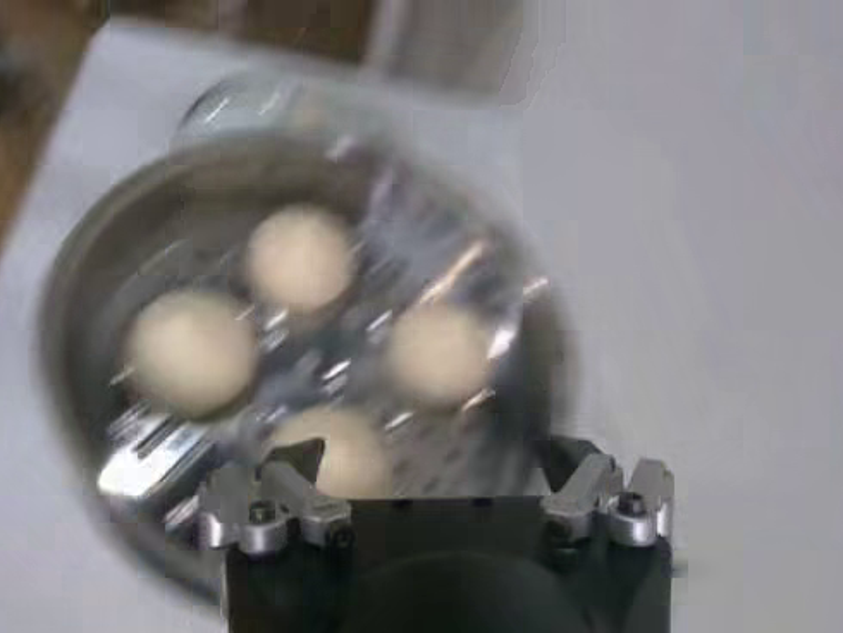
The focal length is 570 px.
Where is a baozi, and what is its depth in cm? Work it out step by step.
Location: (300, 255)
Endpoints: (252, 283), (347, 235)
Size in the image = √((347 − 252)² + (283 − 235)²) = 106 px
Real size ≈ 7.0 cm
Distance = focal length × real size / size in the image = 570 × 7.0 / 106 = 37.6 cm
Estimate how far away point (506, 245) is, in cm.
38.9
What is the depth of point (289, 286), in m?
0.356
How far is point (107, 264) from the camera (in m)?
0.320
